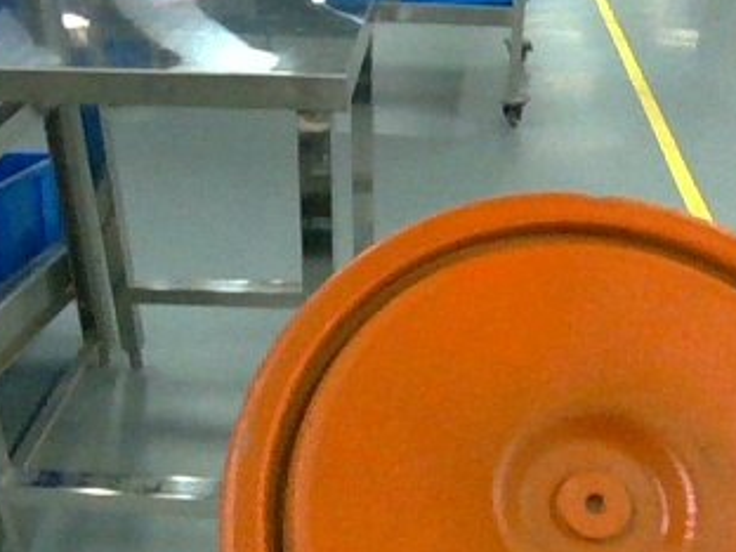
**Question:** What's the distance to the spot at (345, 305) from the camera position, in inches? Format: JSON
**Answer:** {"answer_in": 2.7}

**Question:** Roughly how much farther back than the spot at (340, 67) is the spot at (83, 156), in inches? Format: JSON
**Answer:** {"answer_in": 24.8}

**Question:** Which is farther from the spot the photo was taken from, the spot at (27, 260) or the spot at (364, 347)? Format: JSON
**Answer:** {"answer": "spot at (27, 260)"}

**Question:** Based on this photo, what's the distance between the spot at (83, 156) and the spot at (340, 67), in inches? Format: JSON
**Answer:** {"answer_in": 30.7}

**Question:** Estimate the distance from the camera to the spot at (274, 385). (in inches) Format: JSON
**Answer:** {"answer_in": 2.6}

